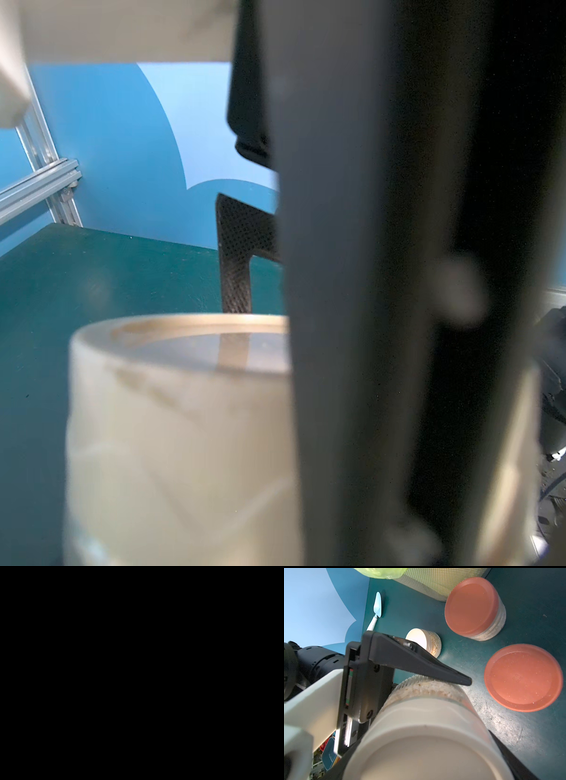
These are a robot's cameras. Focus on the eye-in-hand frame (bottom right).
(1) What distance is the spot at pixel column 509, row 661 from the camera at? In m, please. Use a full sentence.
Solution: From the lens, the spot at pixel column 509, row 661 is about 0.168 meters away.
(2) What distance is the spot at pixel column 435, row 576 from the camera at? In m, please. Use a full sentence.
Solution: From the lens, the spot at pixel column 435, row 576 is about 0.217 meters away.
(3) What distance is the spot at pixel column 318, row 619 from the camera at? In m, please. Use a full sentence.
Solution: From the lens, the spot at pixel column 318, row 619 is about 0.569 meters away.
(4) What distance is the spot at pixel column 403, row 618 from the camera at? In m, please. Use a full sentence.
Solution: From the lens, the spot at pixel column 403, row 618 is about 0.451 meters away.
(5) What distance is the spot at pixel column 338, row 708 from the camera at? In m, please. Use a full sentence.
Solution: From the lens, the spot at pixel column 338, row 708 is about 0.104 meters away.
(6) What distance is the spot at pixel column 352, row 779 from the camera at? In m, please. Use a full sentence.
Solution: From the lens, the spot at pixel column 352, row 779 is about 0.058 meters away.
